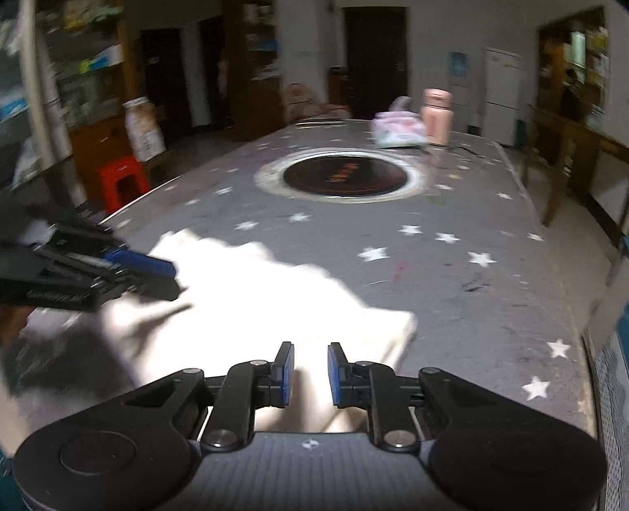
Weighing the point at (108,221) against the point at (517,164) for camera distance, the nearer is the point at (108,221).
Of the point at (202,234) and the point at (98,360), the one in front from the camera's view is the point at (98,360).
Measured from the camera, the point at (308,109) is 380.9 centimeters away.
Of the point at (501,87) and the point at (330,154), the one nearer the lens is the point at (330,154).
